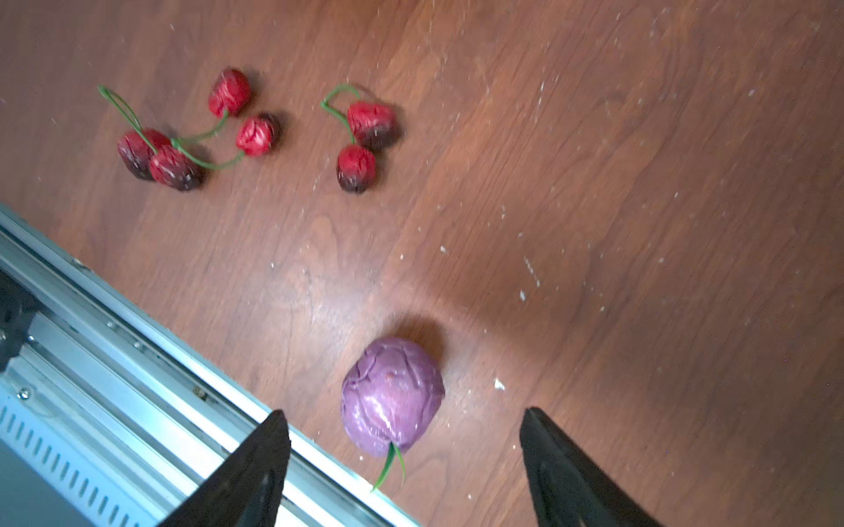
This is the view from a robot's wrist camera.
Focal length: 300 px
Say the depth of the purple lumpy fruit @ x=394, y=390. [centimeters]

15.2

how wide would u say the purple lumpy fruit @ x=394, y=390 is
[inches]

2.0

